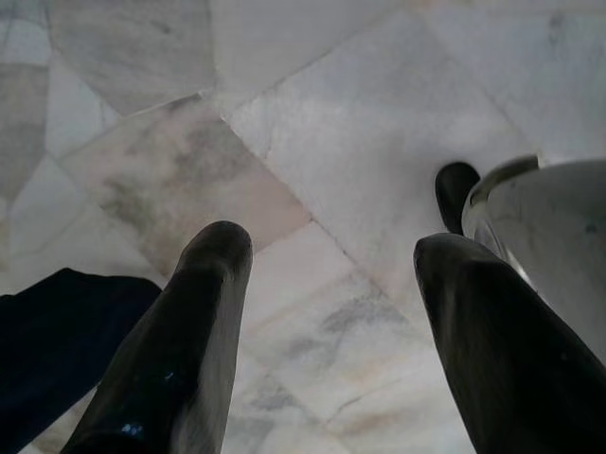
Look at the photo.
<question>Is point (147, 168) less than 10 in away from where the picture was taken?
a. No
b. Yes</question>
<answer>a</answer>
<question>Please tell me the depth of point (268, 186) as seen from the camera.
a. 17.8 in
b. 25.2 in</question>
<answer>b</answer>
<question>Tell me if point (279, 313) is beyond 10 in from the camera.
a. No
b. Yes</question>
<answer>b</answer>
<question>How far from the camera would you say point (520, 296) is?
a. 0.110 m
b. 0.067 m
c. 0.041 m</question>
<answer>b</answer>
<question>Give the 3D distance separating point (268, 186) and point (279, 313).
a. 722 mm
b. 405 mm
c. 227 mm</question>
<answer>c</answer>
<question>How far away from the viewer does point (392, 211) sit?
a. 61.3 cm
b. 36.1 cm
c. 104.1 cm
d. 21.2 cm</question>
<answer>a</answer>
